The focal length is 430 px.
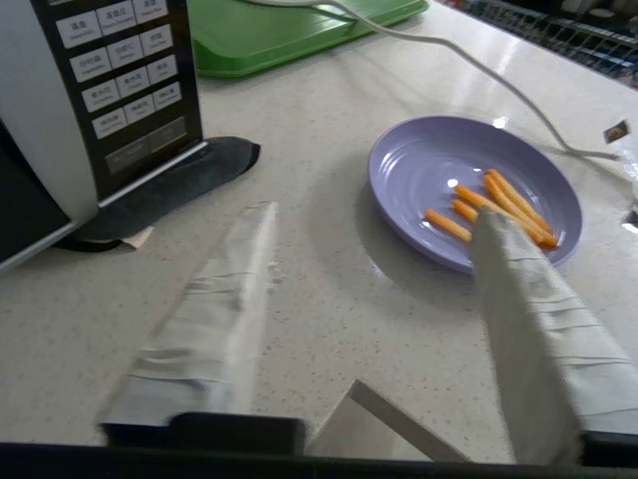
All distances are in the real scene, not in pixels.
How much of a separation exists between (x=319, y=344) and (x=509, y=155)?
28.1cm

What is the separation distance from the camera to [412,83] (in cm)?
51.3

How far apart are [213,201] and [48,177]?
0.139m

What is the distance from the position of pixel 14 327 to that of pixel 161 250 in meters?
0.104

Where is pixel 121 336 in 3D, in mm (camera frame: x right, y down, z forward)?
(-130, 64, 285)

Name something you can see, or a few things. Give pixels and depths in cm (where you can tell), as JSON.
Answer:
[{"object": "white cable", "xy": [490, 74]}, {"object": "lavender plate", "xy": [424, 169], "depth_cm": 41.1}, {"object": "green board", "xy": [291, 30], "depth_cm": 51.7}]

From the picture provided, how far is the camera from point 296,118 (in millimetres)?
447

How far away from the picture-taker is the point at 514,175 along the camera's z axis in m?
0.420

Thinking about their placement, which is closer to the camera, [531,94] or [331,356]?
[331,356]

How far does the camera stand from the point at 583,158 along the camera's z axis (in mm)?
465

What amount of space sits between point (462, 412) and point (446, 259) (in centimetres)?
10.9

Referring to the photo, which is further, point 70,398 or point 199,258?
point 199,258

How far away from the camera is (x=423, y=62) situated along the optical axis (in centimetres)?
54.7

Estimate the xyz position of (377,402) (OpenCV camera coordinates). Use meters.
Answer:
(0.038, 0.105, 0.275)

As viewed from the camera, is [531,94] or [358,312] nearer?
[358,312]

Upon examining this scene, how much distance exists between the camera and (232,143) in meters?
0.382

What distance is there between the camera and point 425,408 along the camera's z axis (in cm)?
27.7

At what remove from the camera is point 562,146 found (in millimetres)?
466
